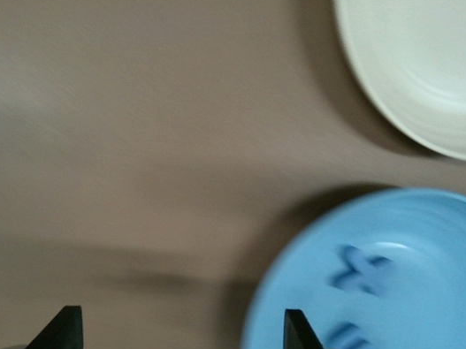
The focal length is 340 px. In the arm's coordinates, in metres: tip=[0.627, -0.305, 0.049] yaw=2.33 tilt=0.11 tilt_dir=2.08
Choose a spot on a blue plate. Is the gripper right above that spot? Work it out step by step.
Blue plate: pixel (384, 276)
Spot straight below the gripper: (179, 283)
Error right in the image ≈ 0.132 m
Error up in the image ≈ 0.000 m
Image right, in the arm's axes = (cos(yaw), sin(yaw)) = (cos(2.33), sin(2.33)) = (-0.688, 0.725)
Image up, in the arm's axes = (-sin(yaw), cos(yaw)) = (-0.725, -0.688)
Move = error right * image right + error up * image up = 0.132 * (-0.688, 0.725) + 0.000 * (-0.725, -0.688) = (-0.091, 0.096) m
Goal = tip + move = (0.627, -0.305) + (-0.091, 0.096) = (0.536, -0.209) m
Distance to move = sqrt((-0.091)^2 + 0.096^2) = 0.132 m
Lined up (within 0.02 m)? 0.132 >= 0.02, so no
